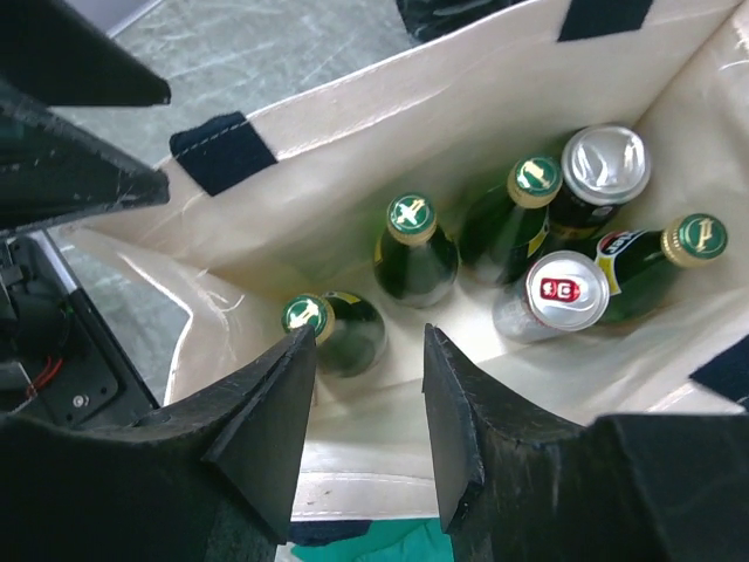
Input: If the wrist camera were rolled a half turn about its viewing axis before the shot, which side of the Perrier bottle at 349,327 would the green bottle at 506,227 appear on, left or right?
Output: left
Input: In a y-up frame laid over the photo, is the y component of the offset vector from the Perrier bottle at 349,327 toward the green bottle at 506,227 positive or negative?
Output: positive
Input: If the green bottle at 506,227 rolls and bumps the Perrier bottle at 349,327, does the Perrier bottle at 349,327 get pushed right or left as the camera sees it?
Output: left
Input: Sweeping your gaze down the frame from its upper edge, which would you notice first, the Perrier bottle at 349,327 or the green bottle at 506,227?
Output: the green bottle
